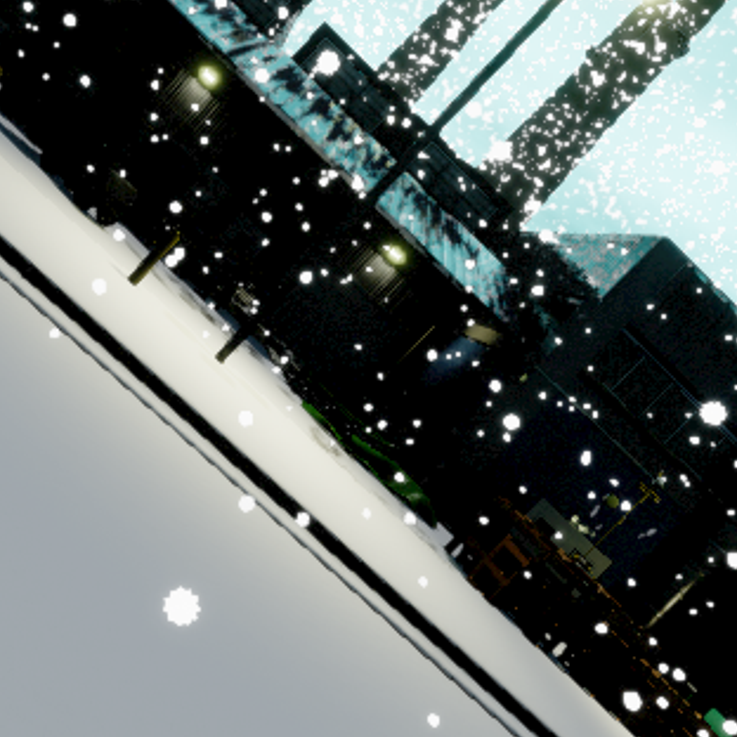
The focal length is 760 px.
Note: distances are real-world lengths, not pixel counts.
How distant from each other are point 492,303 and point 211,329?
10.3 meters

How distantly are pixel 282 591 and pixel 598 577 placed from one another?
64.5 feet

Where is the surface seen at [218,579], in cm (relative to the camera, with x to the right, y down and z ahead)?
(-120, 162, 585)

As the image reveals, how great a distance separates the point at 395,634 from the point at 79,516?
5204 mm

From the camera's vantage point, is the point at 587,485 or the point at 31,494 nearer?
the point at 31,494

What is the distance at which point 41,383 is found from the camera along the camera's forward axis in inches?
236

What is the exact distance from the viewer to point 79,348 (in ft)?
25.5

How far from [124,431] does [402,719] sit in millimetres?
3459

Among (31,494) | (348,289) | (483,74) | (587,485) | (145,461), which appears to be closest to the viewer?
(31,494)

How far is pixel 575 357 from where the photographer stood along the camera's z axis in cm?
2291

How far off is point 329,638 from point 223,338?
11.8 meters

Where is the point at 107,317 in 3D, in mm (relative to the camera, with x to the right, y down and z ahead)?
(-3195, -624, 8726)

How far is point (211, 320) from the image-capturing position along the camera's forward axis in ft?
62.9

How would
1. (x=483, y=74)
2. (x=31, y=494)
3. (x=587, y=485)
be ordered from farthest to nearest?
(x=587, y=485)
(x=483, y=74)
(x=31, y=494)

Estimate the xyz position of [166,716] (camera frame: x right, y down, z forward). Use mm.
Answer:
(-1050, 1752, 3835)

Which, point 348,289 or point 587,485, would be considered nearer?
point 587,485

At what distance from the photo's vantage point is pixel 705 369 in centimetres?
2399

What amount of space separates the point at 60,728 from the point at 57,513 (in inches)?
64.1

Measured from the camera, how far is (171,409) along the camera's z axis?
849 centimetres

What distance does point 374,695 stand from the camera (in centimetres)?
671

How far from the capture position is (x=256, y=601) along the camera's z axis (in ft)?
20.2

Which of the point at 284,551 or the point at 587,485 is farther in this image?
the point at 587,485

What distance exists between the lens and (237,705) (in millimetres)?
4543
